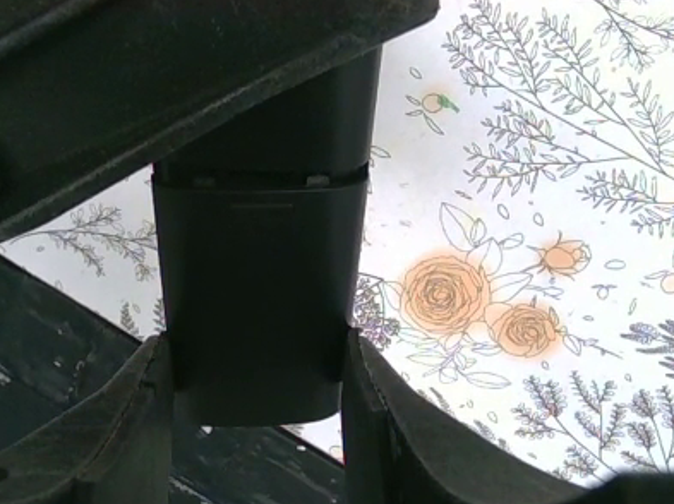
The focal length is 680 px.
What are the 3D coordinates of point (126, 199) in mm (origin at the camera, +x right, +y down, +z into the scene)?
(-103, -25, 319)

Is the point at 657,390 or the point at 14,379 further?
the point at 14,379

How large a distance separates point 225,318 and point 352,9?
0.067 m

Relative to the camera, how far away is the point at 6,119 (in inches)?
3.83

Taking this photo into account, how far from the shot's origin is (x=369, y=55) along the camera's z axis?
116 millimetres

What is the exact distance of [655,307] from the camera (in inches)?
12.35

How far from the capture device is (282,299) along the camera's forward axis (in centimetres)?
13.5

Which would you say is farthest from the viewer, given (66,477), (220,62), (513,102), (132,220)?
(132,220)

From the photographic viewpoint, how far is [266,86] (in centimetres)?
10.0

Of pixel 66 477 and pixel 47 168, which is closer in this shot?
pixel 66 477

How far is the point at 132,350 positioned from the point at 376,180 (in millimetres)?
157

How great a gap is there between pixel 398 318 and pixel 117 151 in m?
0.241

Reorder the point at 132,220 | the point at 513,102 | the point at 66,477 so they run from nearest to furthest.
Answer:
the point at 66,477 → the point at 513,102 → the point at 132,220

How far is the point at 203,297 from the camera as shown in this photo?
133mm

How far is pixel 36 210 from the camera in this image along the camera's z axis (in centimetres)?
9.7

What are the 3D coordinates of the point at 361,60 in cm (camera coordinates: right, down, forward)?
(0.4, -3.2, 11.5)

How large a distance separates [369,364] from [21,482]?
0.069m

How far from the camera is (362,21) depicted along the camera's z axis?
9.7 cm

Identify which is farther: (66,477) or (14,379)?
(14,379)

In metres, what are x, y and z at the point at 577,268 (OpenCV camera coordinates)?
(0.106, 0.007, 0.311)

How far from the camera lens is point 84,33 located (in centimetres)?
9.3

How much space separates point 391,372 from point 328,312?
0.074 feet

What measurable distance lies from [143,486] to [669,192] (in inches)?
10.64
